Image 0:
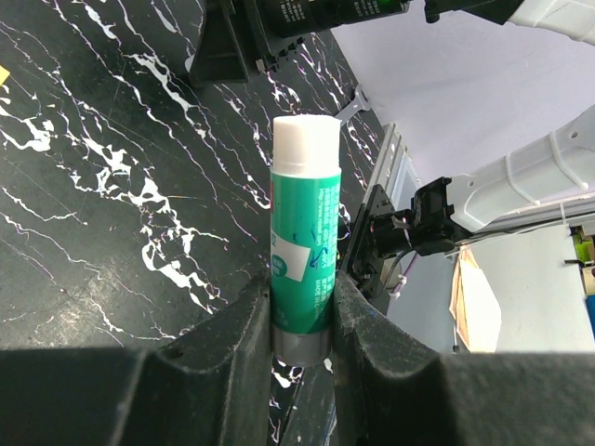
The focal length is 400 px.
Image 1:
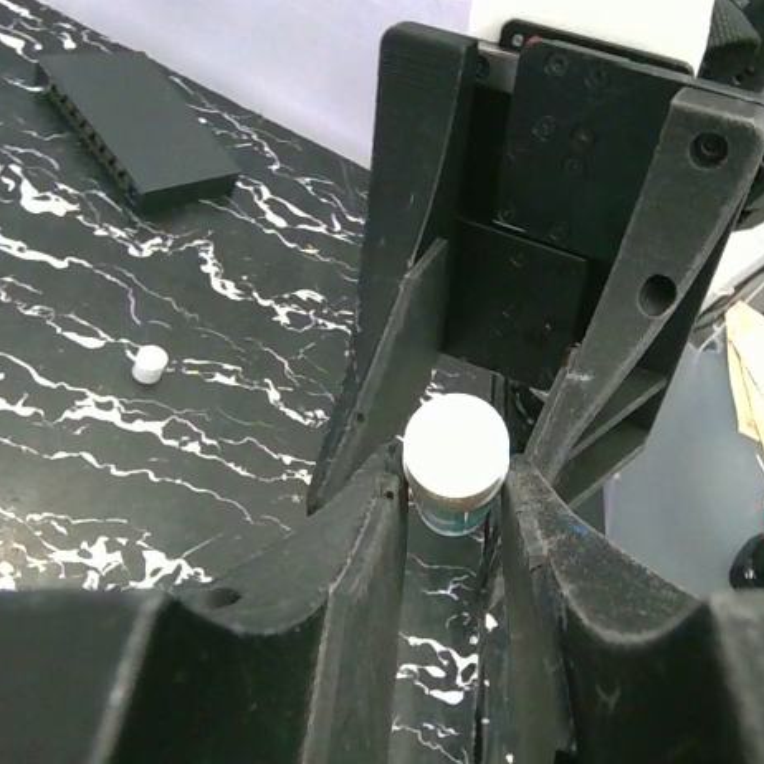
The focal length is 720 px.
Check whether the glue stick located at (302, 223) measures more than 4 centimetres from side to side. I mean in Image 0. No
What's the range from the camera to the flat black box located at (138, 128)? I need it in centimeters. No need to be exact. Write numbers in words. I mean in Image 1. Sixty-one centimetres
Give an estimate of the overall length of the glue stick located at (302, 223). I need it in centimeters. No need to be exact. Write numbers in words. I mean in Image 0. Seven centimetres
